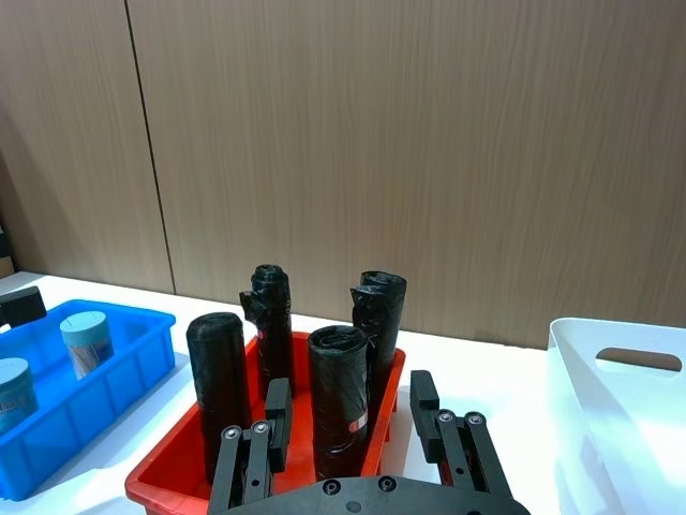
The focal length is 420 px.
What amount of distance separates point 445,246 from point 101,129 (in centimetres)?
57.4

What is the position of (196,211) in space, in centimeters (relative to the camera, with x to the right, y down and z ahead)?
(-23.2, -7.4, 67.6)

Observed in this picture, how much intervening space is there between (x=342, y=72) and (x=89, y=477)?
1.704 ft

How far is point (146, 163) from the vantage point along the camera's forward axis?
0.68 meters

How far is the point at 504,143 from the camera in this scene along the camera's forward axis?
0.49 meters

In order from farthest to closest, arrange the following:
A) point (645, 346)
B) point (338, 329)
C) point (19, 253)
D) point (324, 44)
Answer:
1. point (19, 253)
2. point (324, 44)
3. point (645, 346)
4. point (338, 329)

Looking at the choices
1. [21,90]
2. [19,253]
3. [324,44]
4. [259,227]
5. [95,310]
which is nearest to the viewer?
[324,44]

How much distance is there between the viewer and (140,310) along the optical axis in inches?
21.77

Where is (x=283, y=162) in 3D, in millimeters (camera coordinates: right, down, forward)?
(-82, -136, 600)

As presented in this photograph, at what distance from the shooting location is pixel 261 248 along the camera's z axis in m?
0.66

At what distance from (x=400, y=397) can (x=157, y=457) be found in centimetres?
27.1

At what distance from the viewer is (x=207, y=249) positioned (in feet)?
2.28

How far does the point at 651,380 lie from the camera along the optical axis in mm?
430

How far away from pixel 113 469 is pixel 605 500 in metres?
0.41

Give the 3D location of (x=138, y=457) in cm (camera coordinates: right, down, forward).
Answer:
(-20.0, 19.7, 41.4)

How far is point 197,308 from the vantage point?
0.70 meters

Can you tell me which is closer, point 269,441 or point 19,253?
point 269,441

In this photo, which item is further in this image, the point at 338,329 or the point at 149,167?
the point at 149,167

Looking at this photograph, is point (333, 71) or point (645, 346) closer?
point (645, 346)

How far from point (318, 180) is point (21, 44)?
533 millimetres

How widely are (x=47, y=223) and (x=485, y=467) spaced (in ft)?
2.97

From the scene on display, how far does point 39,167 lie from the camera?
746 millimetres

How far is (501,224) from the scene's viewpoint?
0.53 metres
